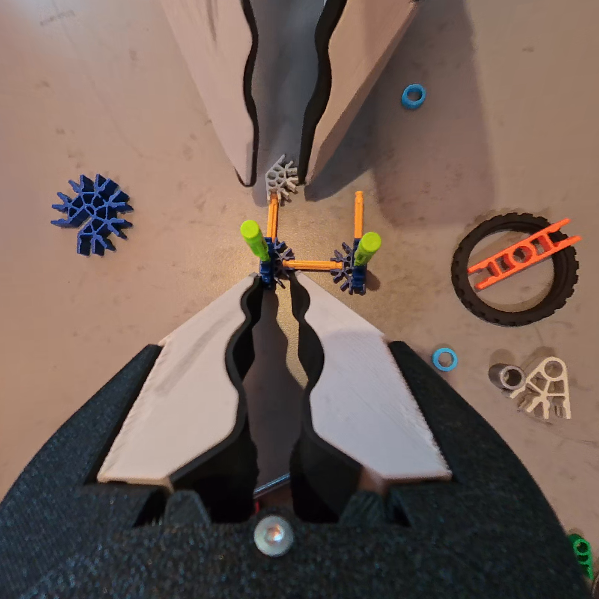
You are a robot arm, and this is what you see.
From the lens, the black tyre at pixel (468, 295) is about 142 mm away.
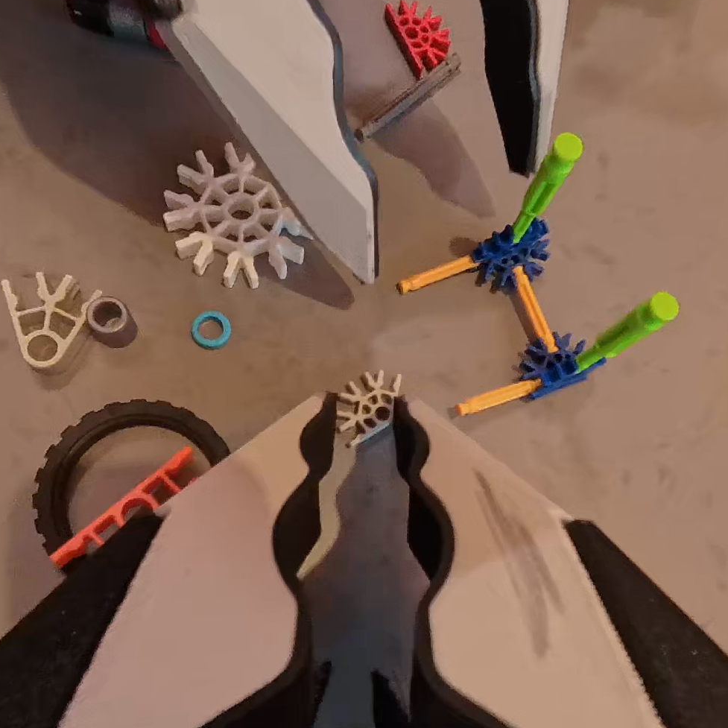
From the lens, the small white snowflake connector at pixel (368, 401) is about 154 mm away.
